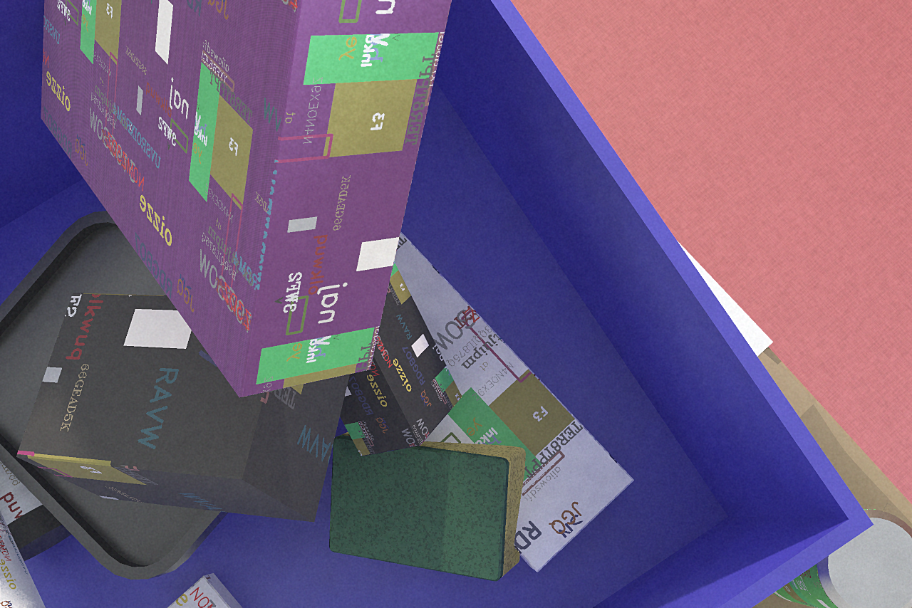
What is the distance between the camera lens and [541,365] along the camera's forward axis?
27.96 inches

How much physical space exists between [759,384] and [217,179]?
23.7 cm

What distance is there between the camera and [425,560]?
0.624 meters

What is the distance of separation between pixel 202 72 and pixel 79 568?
0.393m

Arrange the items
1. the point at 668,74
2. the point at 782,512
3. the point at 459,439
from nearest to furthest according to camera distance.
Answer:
the point at 782,512 < the point at 459,439 < the point at 668,74

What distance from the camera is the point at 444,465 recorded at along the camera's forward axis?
616 millimetres

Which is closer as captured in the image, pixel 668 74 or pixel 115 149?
pixel 115 149

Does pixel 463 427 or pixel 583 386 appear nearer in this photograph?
pixel 463 427

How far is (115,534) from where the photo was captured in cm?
62.5

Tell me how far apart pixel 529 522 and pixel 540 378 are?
0.355 feet

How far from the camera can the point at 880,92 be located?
157.8cm

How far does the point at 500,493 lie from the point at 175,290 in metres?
0.224

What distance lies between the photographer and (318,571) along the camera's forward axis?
689 mm

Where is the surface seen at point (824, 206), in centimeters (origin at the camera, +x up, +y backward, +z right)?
(12.9, -155.1, 48.4)

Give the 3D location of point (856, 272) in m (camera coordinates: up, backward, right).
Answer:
(0.041, -1.535, 0.522)

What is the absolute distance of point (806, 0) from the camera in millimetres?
1601

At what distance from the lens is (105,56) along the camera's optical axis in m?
0.479

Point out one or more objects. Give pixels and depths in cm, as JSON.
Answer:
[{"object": "sponge", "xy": [429, 506], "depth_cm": 62.1}]
